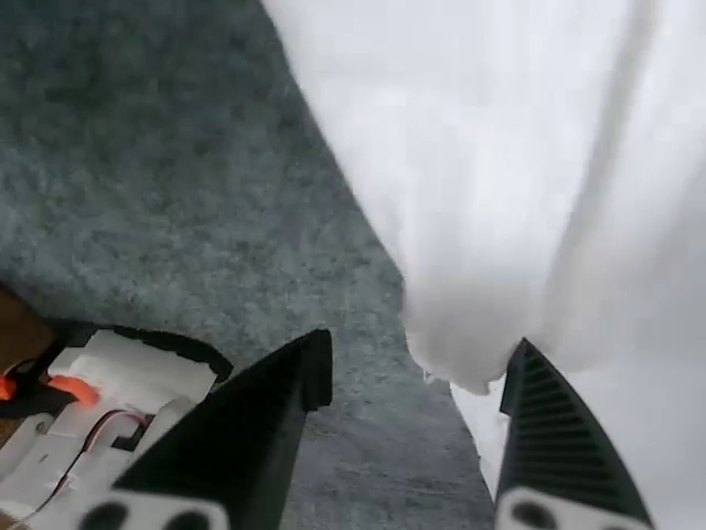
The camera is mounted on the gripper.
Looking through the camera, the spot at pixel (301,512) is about 0.318 m away.
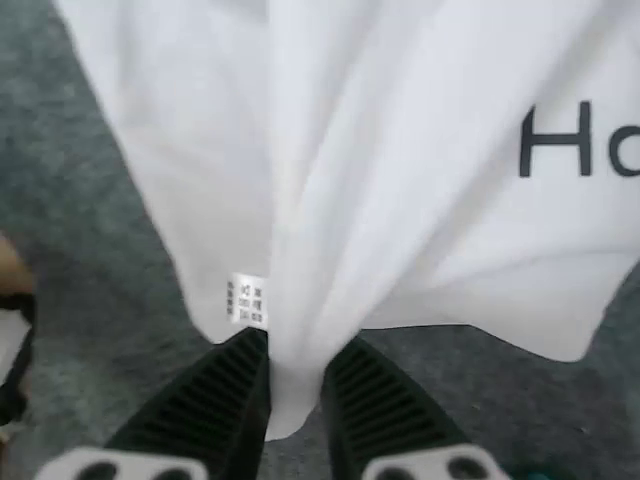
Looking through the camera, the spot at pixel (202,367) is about 0.100 m away.
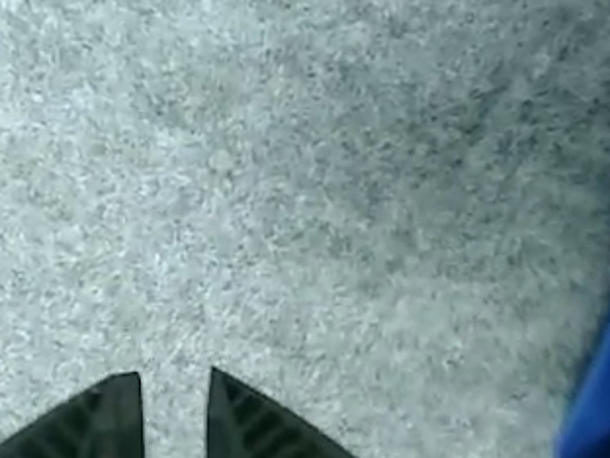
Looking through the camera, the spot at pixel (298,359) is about 0.219 m away.
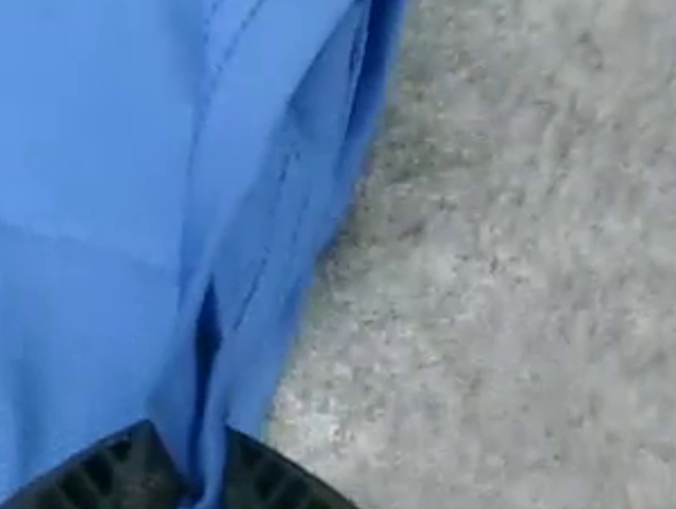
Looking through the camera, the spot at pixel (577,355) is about 0.201 m away.
